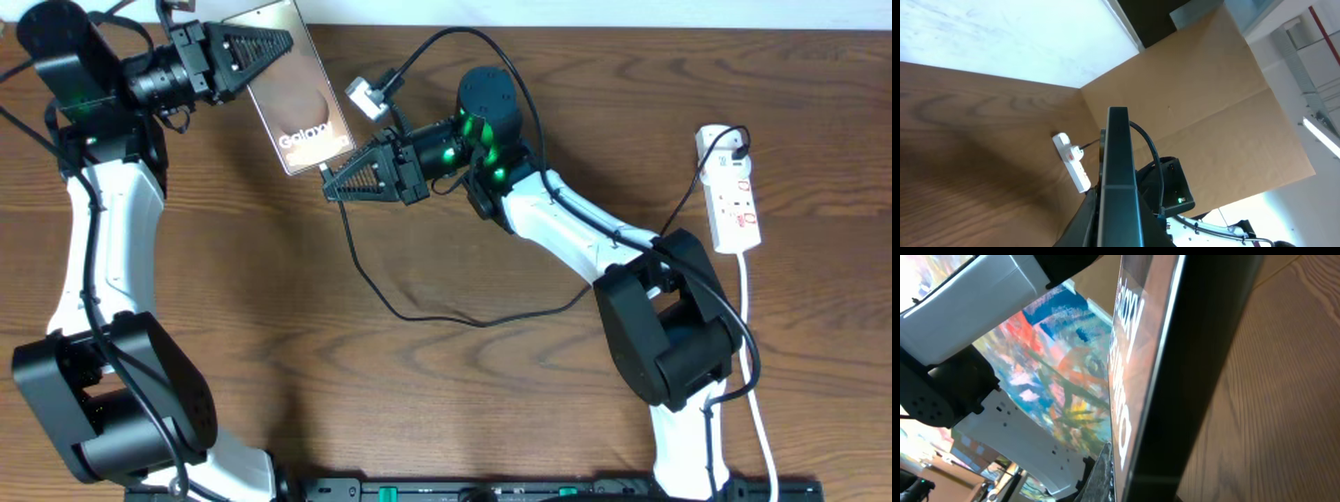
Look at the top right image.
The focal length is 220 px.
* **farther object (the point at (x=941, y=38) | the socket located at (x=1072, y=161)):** The socket located at (x=1072, y=161)
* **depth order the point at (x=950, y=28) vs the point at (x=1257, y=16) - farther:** The point at (x=1257, y=16)
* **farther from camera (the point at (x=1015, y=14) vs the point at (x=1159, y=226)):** The point at (x=1015, y=14)
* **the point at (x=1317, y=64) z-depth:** 288.6 cm
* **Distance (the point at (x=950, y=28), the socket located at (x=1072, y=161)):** 46.6 cm
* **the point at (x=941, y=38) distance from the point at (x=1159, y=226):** 51.3 cm
